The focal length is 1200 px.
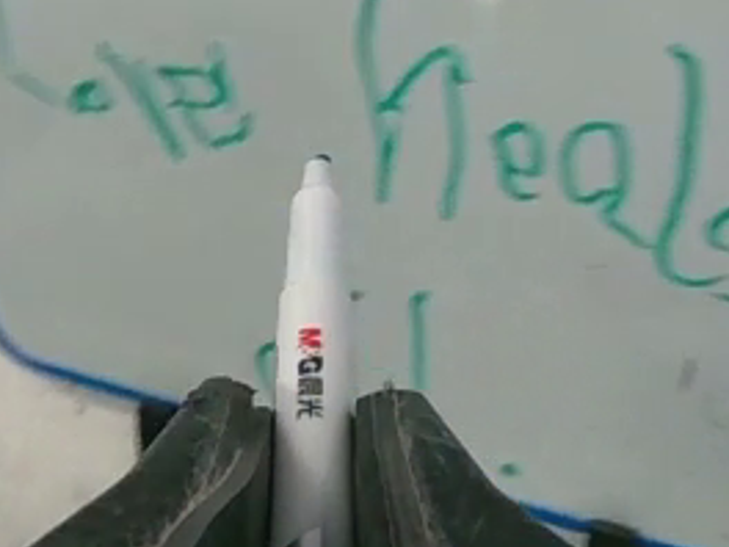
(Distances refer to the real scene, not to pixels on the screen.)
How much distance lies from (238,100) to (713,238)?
0.125m

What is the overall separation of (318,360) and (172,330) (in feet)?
0.784

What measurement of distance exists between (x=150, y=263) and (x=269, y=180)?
6.2 cm

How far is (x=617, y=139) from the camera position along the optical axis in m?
0.270

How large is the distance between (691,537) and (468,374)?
2.95 inches

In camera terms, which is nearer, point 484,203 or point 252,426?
point 252,426

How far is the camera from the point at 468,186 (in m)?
0.296

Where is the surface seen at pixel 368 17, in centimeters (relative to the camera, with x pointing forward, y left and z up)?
(28.1, -0.1, 6.0)

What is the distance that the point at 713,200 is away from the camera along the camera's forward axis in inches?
10.54

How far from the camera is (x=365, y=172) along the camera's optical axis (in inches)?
12.12

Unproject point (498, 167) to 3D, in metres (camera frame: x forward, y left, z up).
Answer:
(0.289, -0.032, 0.025)

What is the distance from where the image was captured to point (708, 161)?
263 mm

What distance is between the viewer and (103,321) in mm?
394

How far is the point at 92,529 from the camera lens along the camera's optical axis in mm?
91

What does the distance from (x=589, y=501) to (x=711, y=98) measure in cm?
13.2

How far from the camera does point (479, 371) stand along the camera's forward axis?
0.330m

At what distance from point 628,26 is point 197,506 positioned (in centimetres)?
18.6

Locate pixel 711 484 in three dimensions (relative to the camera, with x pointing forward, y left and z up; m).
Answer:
(0.316, -0.090, -0.055)

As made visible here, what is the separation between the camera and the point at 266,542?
4.60 inches
